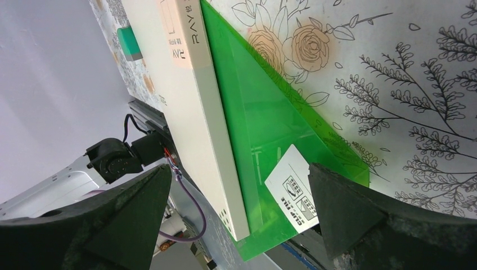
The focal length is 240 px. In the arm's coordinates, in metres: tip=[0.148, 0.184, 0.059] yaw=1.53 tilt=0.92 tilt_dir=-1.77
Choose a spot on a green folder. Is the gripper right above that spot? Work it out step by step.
Green folder: at (274, 122)
Where the gripper would land: (290, 137)
Gap right in the picture ≈ -0.020 m
Gap up in the picture ≈ 0.000 m
Picture right, in the arm's axes = (cos(yaw), sin(yaw)) = (cos(1.53), sin(1.53)) = (0.041, 0.999)
Picture up, in the arm's axes = (-sin(yaw), cos(yaw)) = (-0.999, 0.041)
Move = gap right * picture right + gap up * picture up = -0.020 * (0.041, 0.999) + 0.000 * (-0.999, 0.041) = (-0.001, -0.020) m
Target = tip + move = (0.148, 0.184) + (-0.001, -0.020) = (0.147, 0.164) m
Length of the move = sqrt((-0.001)^2 + (-0.020)^2) = 0.02002 m
Lined up (within 0.02 m)? 0.02002 >= 0.02, so no
